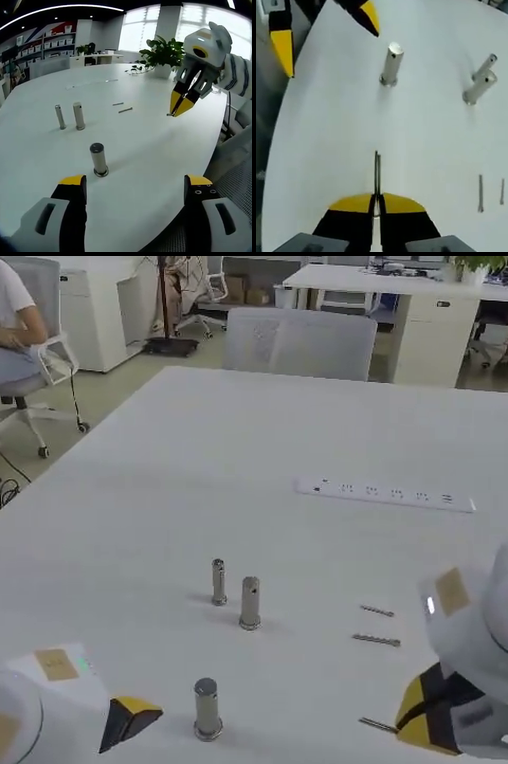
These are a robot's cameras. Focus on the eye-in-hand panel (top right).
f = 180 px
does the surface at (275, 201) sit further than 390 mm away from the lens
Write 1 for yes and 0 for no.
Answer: 0
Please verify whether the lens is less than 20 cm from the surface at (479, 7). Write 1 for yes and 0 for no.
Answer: 0
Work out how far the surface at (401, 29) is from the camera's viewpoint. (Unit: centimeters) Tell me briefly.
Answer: In this image, the depth of the surface at (401, 29) is roughly 29.6 cm.
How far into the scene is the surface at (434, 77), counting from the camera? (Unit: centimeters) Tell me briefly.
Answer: From the lens, the surface at (434, 77) is about 26.1 cm away.
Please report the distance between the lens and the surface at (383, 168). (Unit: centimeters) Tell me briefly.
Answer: The surface at (383, 168) sits 20.2 cm from the camera.
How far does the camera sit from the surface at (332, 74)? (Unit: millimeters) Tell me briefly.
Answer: The distance between the lens and the surface at (332, 74) is 240 mm.
